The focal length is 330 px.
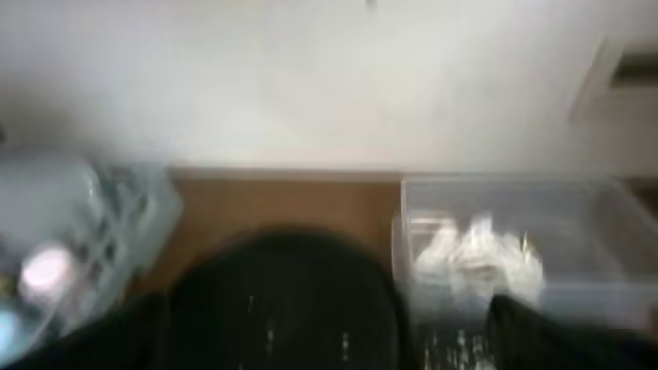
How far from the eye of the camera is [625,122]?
55.2 cm

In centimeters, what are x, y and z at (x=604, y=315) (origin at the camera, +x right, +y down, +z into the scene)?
(33.9, 15.9, 40.3)

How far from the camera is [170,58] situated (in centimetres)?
58.5

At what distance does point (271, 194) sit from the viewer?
2.196 ft

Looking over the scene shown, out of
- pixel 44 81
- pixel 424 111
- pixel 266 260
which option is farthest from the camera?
pixel 44 81

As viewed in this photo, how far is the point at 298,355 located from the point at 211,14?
0.522 metres

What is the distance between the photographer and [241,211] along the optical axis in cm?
64.0

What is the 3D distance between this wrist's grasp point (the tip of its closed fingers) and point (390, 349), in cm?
38.2

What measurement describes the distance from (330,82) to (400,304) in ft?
1.224

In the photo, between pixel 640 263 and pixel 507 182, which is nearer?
pixel 640 263

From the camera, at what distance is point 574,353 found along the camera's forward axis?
0.062 meters

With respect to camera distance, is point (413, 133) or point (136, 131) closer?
point (413, 133)

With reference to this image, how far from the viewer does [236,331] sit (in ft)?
1.502

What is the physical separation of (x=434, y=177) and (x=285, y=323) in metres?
0.398

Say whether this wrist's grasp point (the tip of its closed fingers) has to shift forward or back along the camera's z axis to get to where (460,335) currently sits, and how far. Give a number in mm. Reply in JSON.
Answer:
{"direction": "forward", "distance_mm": 338}

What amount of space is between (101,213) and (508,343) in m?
0.699

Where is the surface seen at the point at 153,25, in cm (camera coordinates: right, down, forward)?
(-28.7, -26.5, 55.1)

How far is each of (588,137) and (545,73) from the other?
0.525 ft

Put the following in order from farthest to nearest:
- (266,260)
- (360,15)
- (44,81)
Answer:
(44,81)
(266,260)
(360,15)

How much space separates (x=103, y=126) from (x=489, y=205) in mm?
793

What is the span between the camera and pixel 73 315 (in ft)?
1.411

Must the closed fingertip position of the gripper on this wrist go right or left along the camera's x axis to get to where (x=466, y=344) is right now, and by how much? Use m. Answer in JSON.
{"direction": "right", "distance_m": 0.179}

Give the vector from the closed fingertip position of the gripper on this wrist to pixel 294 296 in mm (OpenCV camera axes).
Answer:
(-46, 130, 395)

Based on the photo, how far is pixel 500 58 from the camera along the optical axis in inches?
20.25

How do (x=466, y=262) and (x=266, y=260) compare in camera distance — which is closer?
(x=466, y=262)

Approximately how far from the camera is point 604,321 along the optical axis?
410mm

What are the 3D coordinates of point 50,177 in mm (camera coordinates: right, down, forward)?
(-467, -12, 560)
